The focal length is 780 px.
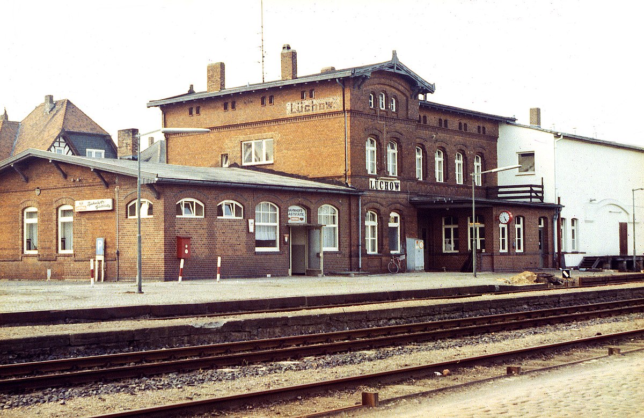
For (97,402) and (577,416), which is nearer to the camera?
(577,416)

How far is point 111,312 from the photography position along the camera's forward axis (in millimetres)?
16406

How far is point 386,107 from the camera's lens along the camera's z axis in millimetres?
36812

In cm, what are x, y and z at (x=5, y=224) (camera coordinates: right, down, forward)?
(-1345, 66, 3297)

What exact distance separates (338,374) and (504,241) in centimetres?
2886

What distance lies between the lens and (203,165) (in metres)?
40.3

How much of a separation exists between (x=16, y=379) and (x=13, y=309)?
747 cm

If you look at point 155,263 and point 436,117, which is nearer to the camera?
point 155,263

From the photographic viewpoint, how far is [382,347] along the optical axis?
13.9 metres

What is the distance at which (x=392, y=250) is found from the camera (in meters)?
37.0

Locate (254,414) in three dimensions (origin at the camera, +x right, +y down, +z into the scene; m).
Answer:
(-0.77, 2.33, 8.78)

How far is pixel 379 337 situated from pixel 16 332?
251 inches

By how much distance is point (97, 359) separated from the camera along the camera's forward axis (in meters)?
11.4

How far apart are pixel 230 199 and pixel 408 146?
12.2 metres

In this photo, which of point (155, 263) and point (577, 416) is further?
point (155, 263)

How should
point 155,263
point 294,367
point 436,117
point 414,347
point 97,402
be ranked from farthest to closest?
point 436,117
point 155,263
point 414,347
point 294,367
point 97,402

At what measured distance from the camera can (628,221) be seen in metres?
50.4

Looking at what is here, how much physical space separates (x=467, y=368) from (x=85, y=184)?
70.4ft

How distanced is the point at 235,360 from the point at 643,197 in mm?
46546

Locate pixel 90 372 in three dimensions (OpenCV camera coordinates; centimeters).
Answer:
(-308, 217, 1033)

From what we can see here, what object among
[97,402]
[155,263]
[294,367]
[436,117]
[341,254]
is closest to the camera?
[97,402]

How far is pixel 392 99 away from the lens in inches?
1467

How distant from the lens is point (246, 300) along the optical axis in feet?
61.1
